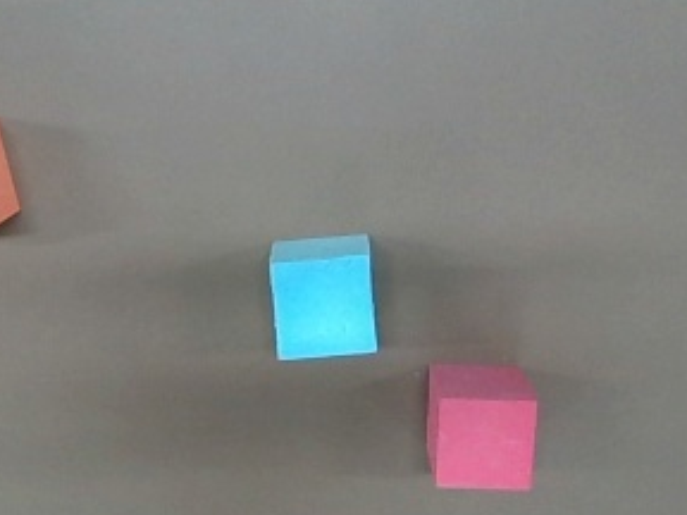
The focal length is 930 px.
The camera's distance to the spot at <583, 396> comes out to 62.1 cm.
Seen from the camera, the spot at <3, 8> lies at a depth of 55.3 cm.
The spot at <506, 244> lies at roughly 59.5 cm from the camera.
From the look of it, the spot at <552, 468> is 63.2 cm from the camera.
The estimated depth of the spot at <573, 349> from the camera is 61.3 cm.
Measured point to point, the spot at <552, 468> and the spot at <657, 489> are 7.3 cm apart.
The spot at <3, 8> lies at a distance from the spot at <213, 325> of about 23.8 cm.
